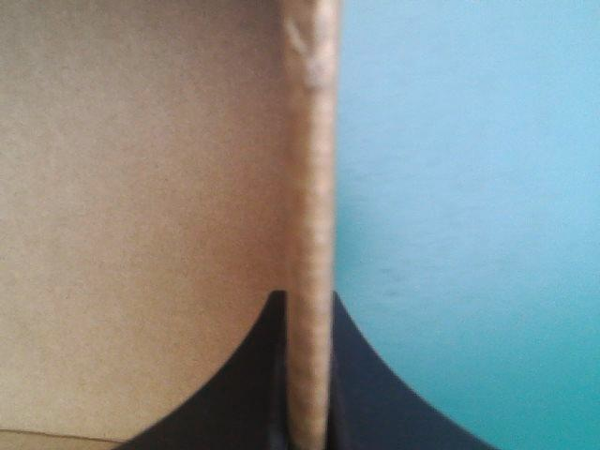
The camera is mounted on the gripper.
[request] i need the depth for the surface at x=372, y=274
1. 0.473 m
2. 0.233 m
[reply] 2
[request] i need the depth for the surface at x=549, y=97
1. 0.223 m
2. 0.408 m
3. 0.067 m
4. 0.122 m
[reply] 1
[request] i need the depth for the surface at x=384, y=367
1. 0.054 m
2. 0.083 m
[reply] 2
[request] i need the depth for the surface at x=208, y=422
1. 0.100 m
2. 0.065 m
3. 0.042 m
4. 0.155 m
[reply] 2
